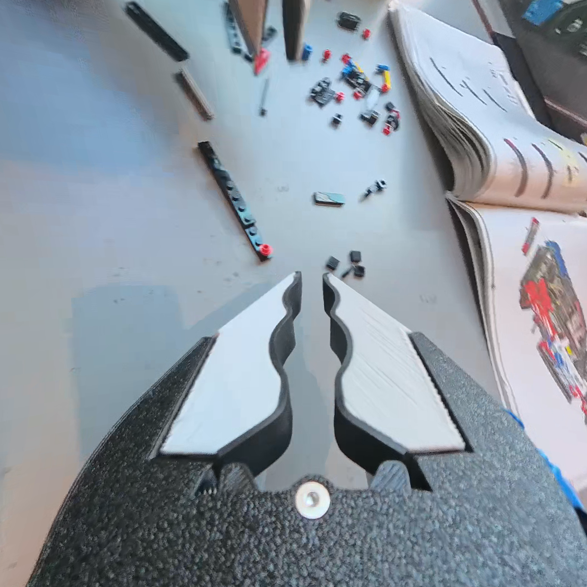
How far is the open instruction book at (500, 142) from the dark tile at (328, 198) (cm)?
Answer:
15.8
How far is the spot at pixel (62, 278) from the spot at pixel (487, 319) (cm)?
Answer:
29.1
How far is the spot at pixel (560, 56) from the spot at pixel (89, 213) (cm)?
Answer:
60.2
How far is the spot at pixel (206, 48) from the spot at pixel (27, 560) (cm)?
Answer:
31.1
